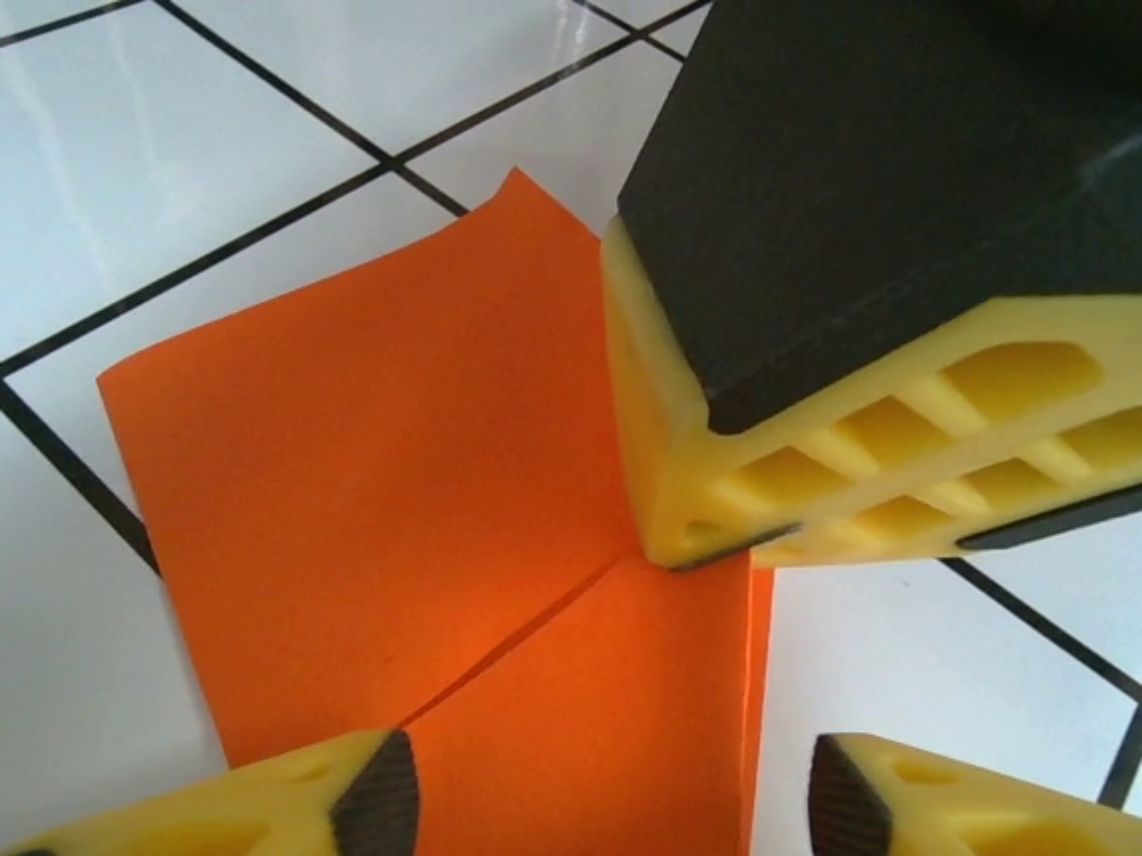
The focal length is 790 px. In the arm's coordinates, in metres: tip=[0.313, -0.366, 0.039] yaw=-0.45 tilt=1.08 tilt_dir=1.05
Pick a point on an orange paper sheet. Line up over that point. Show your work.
Orange paper sheet: pixel (373, 458)
Where the gripper would land: (590, 812)
Gap right in the picture ≈ -0.041 m
Gap up in the picture ≈ 0.061 m
Picture right, in the arm's axes = (cos(yaw), sin(yaw)) = (cos(-0.45), sin(-0.45)) = (0.900, -0.435)
Picture up, in the arm's axes = (-sin(yaw), cos(yaw)) = (0.435, 0.900)
Move = gap right * picture right + gap up * picture up = -0.041 * (0.900, -0.435) + 0.061 * (0.435, 0.900) = (-0.010, 0.073) m
Target = tip + move = (0.313, -0.366) + (-0.010, 0.073) = (0.303, -0.293) m
Length of the move = sqrt((-0.010)^2 + 0.073^2) = 0.074 m
Lined up already (within 0.02 m)? 0.074 >= 0.02, so no
